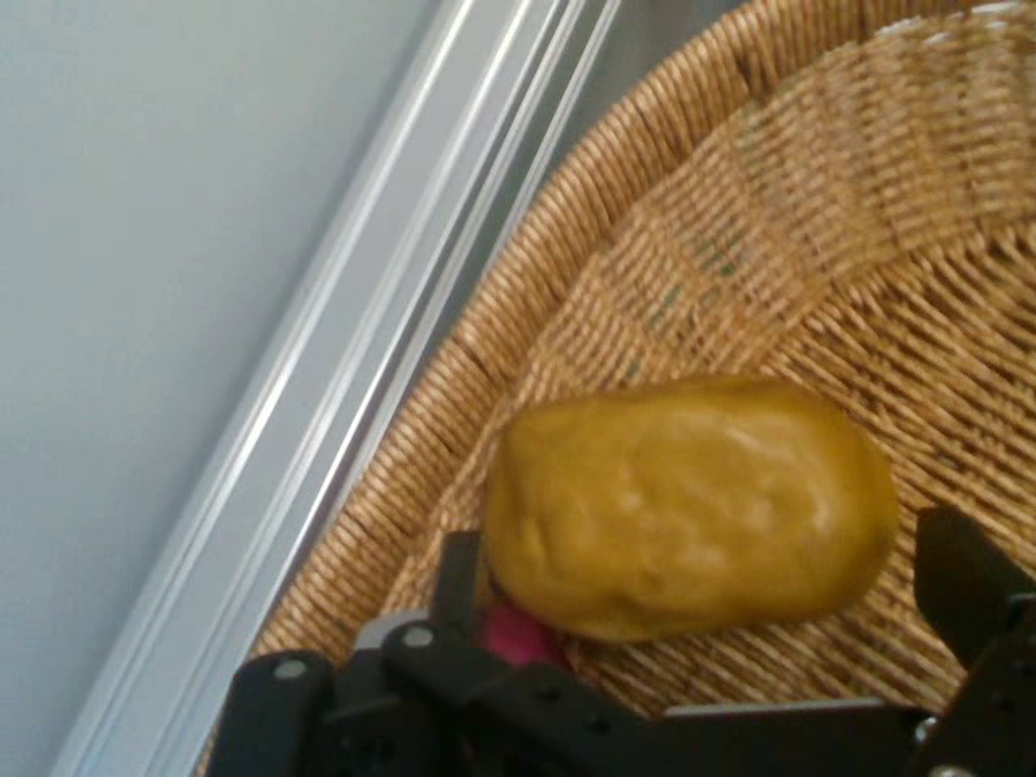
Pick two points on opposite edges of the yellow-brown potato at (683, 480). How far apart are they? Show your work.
Physical size ~ 5.4 cm
Edges: (670, 382), (705, 632)
Size in pixels = sqrt((705 - 670)**2 + (632 - 382)**2) = 252 px
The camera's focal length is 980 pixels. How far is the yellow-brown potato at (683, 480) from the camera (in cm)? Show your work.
Distance from the camera = focal length * physical size / size in pixels = 980 * 5.4 / 252 = 21.0 cm
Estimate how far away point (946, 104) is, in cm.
25.0
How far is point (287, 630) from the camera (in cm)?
21.6
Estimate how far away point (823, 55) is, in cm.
23.9
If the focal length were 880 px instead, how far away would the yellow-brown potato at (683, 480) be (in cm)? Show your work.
Distance from the camera = focal length * physical size / size in pixels = 880 * 5.4 / 252 = 18.9 cm
